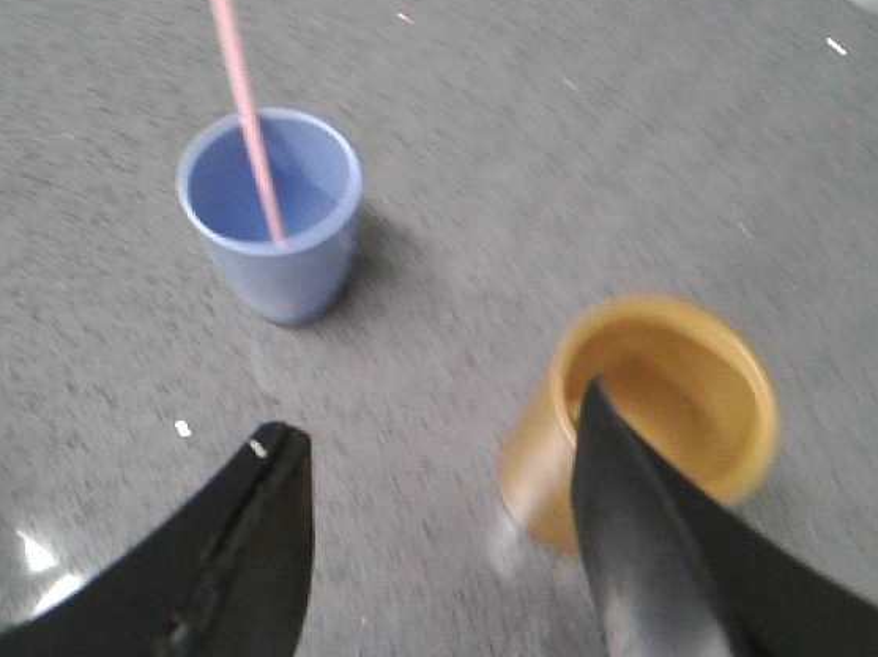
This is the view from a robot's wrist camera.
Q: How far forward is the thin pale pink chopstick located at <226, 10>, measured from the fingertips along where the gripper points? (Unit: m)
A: I'd say 0.25 m.
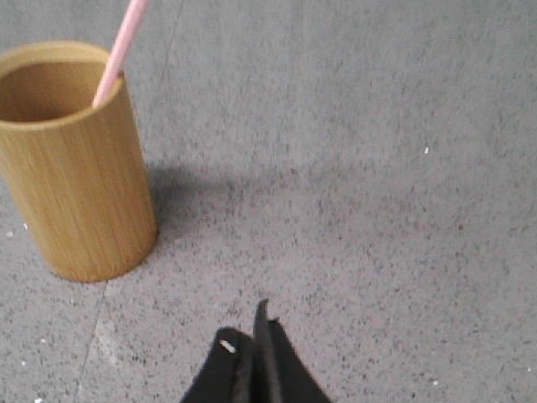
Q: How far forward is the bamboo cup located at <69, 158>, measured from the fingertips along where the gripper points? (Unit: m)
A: I'd say 0.18 m.
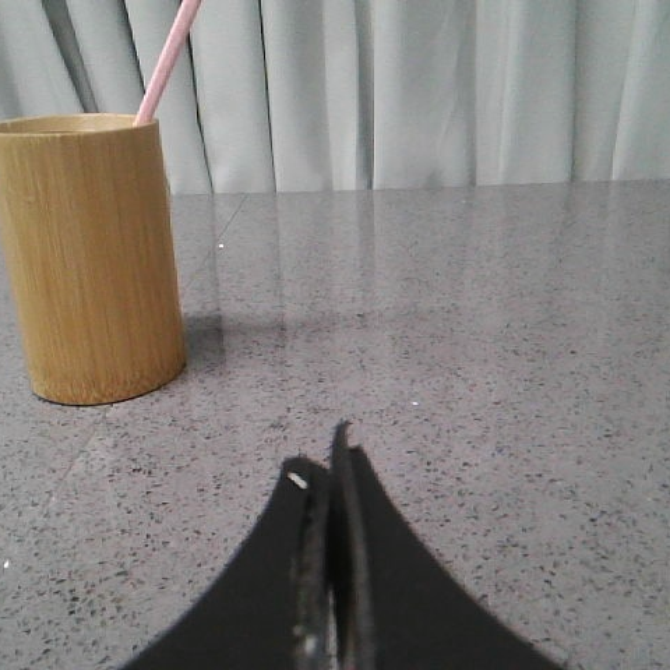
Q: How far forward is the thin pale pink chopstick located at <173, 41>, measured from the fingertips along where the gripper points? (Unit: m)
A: I'd say 0.24 m.
